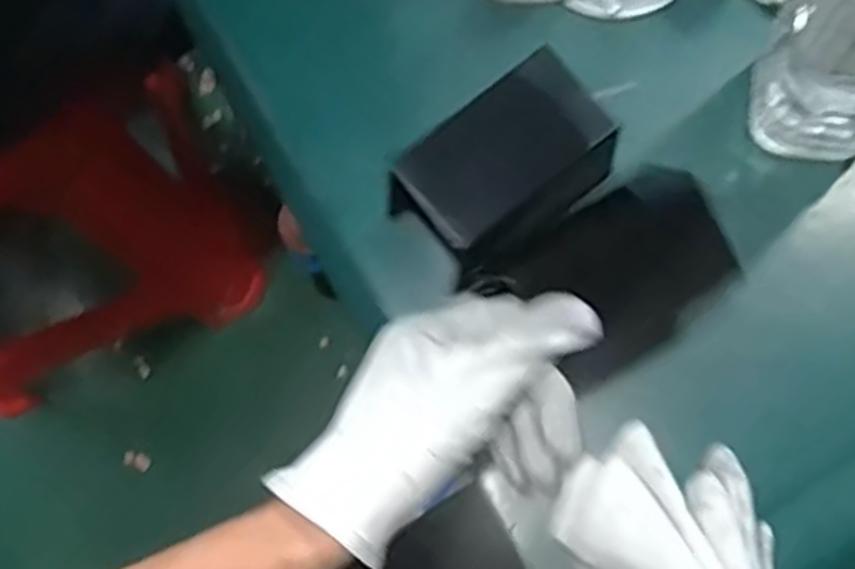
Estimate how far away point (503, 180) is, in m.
0.404
